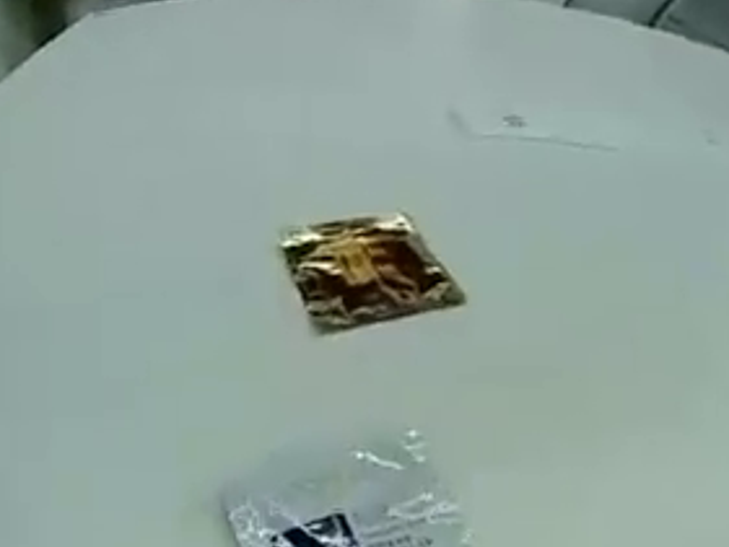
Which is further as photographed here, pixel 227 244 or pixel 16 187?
pixel 16 187

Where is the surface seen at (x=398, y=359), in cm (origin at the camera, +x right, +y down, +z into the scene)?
(1.2, 3.1, 19.7)

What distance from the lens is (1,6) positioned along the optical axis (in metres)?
1.691

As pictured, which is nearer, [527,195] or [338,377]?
[338,377]

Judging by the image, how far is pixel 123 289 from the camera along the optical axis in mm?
225

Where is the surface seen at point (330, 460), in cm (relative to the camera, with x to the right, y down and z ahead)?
(-1.1, 5.8, 16.4)

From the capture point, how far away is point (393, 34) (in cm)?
55.2

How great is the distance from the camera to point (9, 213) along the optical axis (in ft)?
0.915

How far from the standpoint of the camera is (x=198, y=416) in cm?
17.5

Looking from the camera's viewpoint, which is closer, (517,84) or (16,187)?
(16,187)

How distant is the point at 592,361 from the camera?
0.201 metres

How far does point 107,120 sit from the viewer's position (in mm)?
374

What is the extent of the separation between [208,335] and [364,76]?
304mm

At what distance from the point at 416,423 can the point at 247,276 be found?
0.101 m

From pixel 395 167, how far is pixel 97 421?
0.210 metres

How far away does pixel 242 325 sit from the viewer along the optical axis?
208 mm

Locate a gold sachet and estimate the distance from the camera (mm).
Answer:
(367, 268), 238 mm
